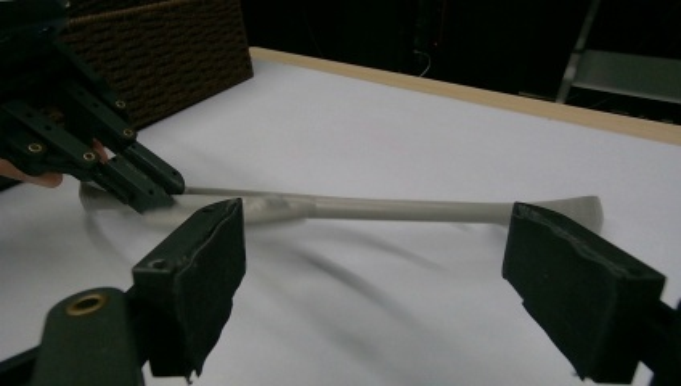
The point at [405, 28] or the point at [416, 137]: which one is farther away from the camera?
Probably the point at [405, 28].

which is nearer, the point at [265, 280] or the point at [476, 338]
Going with the point at [476, 338].

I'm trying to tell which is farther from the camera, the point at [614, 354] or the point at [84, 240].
The point at [84, 240] is further.

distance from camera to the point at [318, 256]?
Depth: 10.0 inches.

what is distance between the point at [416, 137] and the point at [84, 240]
My estimate is 12.5 inches.

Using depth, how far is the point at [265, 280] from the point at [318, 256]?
1.6 inches

